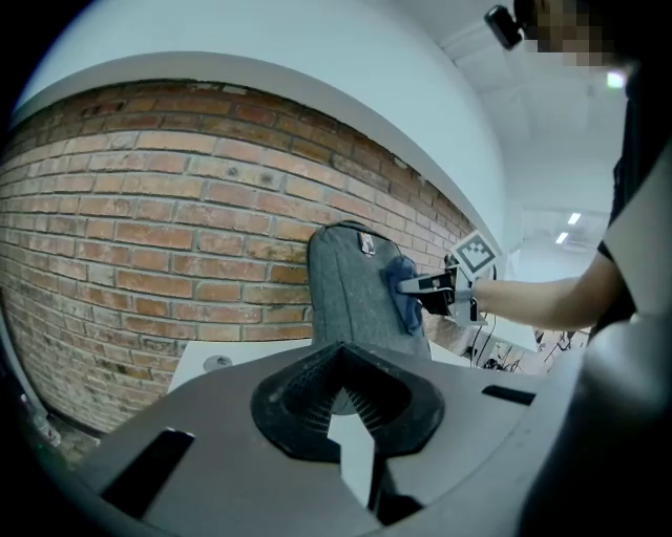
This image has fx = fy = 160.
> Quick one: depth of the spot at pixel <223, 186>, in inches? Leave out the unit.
11.9
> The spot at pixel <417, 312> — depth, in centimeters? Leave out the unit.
29.5
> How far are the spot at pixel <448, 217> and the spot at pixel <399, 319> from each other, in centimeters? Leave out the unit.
81.9
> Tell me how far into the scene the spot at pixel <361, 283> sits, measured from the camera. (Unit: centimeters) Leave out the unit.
31.8
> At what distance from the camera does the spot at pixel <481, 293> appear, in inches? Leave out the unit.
8.6
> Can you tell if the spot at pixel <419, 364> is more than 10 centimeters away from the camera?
no
